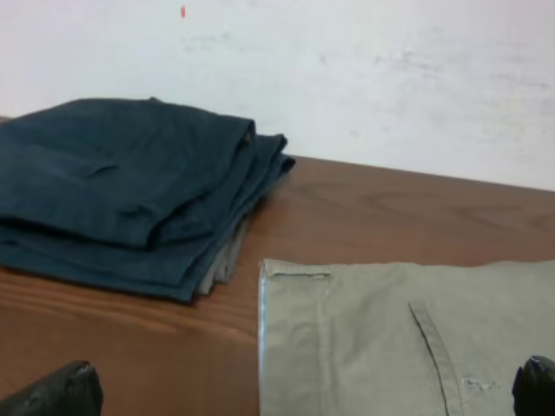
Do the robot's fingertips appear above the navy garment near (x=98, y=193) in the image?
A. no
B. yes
A. no
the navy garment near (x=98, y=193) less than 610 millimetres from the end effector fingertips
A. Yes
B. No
A. Yes
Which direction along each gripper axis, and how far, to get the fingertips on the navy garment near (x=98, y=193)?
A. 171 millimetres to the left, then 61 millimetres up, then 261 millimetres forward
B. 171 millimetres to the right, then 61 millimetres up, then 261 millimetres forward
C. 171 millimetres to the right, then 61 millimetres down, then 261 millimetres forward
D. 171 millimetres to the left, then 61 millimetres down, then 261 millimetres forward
D. 171 millimetres to the left, then 61 millimetres down, then 261 millimetres forward
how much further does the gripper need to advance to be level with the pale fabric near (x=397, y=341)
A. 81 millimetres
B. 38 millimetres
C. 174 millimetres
C. 174 millimetres
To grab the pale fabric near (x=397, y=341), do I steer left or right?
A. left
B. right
B. right
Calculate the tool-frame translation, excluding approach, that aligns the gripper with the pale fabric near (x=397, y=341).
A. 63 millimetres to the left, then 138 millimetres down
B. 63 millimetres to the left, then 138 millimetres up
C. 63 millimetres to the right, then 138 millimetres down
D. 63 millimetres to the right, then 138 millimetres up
C. 63 millimetres to the right, then 138 millimetres down
